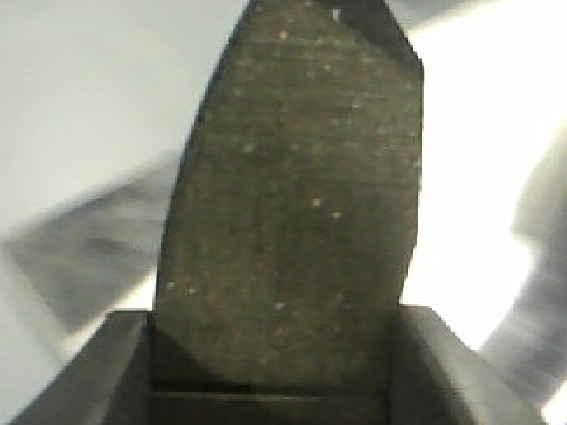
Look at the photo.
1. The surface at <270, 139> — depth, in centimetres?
11.6 cm.
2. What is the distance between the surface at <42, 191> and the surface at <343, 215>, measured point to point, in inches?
64.2 in.
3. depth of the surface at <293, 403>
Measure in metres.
0.122 m.
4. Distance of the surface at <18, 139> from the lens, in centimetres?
180.0 cm.
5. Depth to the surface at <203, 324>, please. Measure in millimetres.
120 mm.
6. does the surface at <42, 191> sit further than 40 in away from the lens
Yes.
